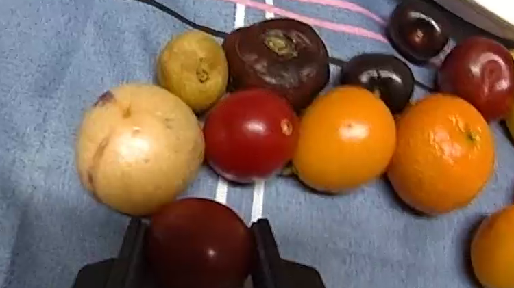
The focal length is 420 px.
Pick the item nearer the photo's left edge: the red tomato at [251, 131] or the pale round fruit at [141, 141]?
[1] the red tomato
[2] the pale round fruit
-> [2]
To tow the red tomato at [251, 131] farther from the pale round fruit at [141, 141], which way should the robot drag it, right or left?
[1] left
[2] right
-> [2]
